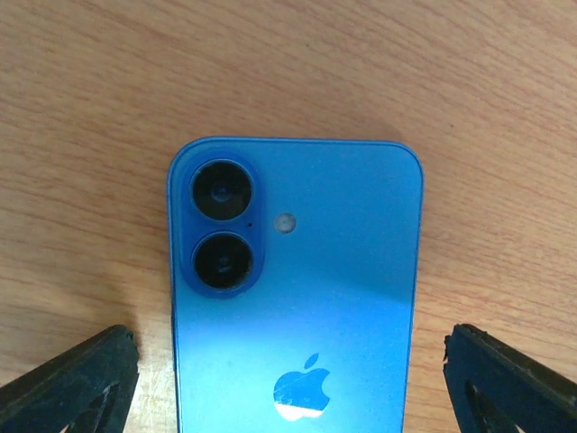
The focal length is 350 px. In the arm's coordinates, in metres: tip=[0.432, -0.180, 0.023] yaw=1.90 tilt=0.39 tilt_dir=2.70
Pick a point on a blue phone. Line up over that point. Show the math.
Blue phone: at (298, 297)
Spot straight below the gripper: (285, 338)
Gap right in the image ≈ 0.003 m
Gap up in the image ≈ 0.012 m
Image right, in the arm's axes = (cos(yaw), sin(yaw)) = (cos(1.90), sin(1.90)) = (-0.323, 0.946)
Image up, in the arm's axes = (-sin(yaw), cos(yaw)) = (-0.946, -0.323)
Move = gap right × image right + gap up × image up = 0.003 × (-0.323, 0.946) + 0.012 × (-0.946, -0.323) = (-0.012, -0.001) m
Goal = tip + move = (0.432, -0.180) + (-0.012, -0.001) = (0.420, -0.181) m
Length of the move = √((-0.012)² + (-0.001)²) = 0.012 m
Lined up before moving (within 0.02 m)? 0.012 < 0.02, so yes
